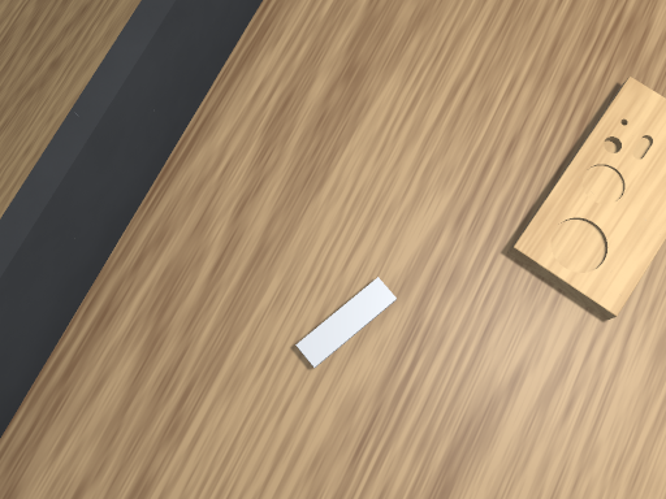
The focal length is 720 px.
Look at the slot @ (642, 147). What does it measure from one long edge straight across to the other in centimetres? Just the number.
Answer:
1
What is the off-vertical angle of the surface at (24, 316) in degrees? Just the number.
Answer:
0
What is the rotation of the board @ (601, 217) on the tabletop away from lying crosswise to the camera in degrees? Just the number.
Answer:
54
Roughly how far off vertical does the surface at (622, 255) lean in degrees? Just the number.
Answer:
90
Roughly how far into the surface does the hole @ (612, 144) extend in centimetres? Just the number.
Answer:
1
